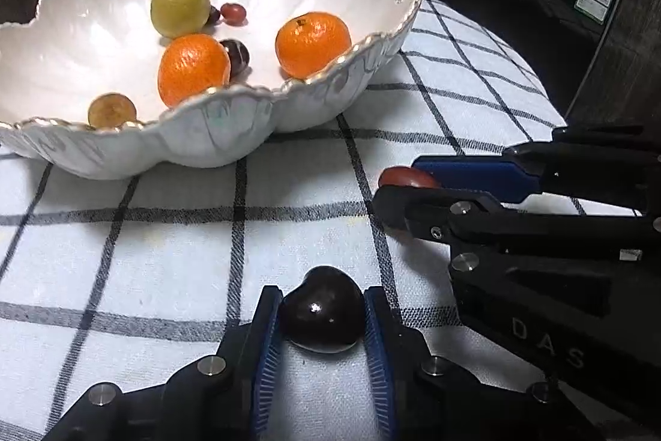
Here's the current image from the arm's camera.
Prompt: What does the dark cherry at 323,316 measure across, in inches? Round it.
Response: About 1 in.

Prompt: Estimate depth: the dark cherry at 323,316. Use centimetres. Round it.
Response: About 11 cm.

